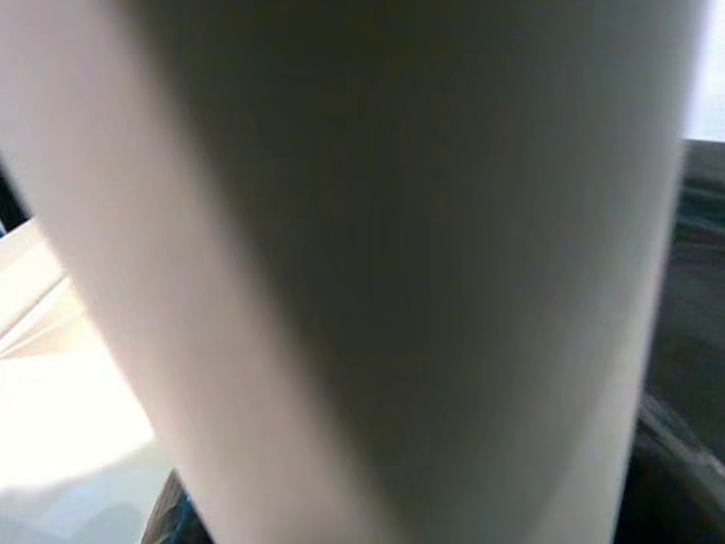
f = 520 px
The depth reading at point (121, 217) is 4.5 cm.
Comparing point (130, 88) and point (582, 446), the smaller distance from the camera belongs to point (130, 88).
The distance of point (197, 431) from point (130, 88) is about 3.9 cm.
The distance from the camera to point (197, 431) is 6.0 cm.
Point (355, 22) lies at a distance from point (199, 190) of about 2.0 cm.
